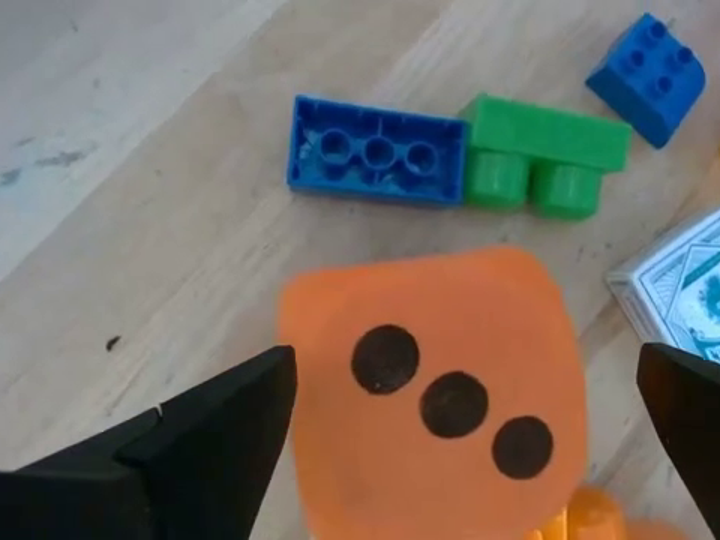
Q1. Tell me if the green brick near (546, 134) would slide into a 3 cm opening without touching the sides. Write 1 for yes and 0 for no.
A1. 1

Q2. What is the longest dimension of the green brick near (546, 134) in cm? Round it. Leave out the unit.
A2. 7

